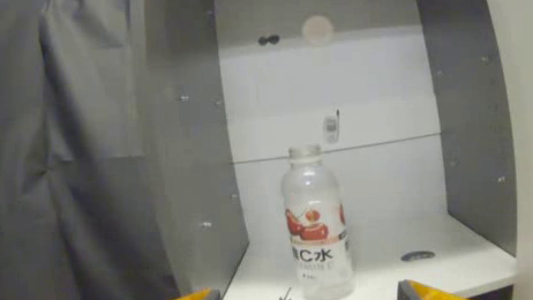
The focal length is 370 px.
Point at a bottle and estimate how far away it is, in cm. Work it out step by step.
Position in the image: (309, 184)
Endpoints: (288, 228), (343, 217)
Size in the image = √((343 − 288)² + (228 − 217)²) = 56 px
Real size ≈ 6.0 cm
Depth = focal length × real size / size in the image = 370 × 6.0 / 56 = 39.6 cm
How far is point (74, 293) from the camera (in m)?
0.783
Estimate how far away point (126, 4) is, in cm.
109.2
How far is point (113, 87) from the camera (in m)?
1.001
